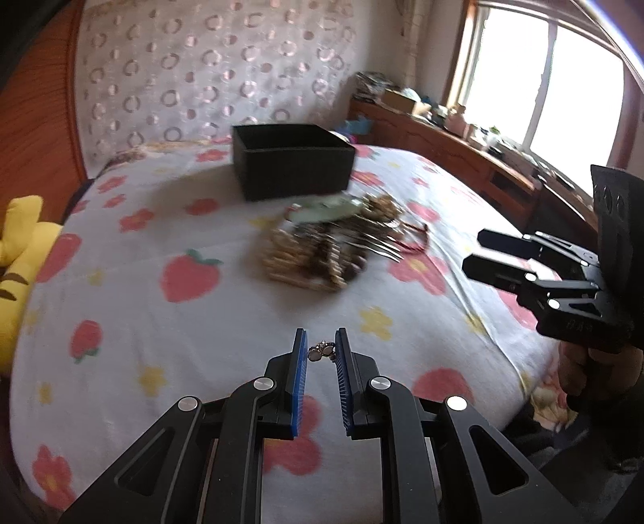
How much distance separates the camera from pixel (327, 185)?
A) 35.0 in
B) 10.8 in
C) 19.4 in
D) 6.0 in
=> B
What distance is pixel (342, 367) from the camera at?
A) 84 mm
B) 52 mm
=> A
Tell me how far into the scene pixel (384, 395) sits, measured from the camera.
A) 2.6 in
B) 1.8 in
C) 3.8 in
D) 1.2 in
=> A
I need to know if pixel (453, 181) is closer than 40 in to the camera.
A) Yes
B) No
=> A
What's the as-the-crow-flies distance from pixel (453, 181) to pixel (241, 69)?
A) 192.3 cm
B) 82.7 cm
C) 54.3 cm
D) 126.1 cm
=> A
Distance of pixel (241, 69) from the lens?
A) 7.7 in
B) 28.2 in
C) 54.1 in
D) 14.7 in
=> C
